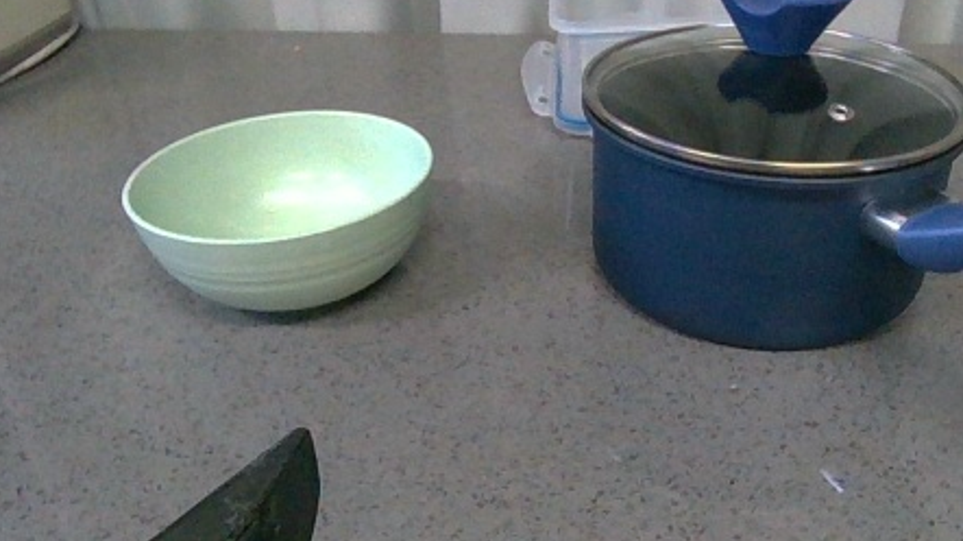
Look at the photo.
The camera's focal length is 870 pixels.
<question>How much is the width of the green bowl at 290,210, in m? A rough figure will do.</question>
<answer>approximately 0.12 m</answer>
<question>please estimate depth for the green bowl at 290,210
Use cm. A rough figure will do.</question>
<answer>approximately 44 cm</answer>
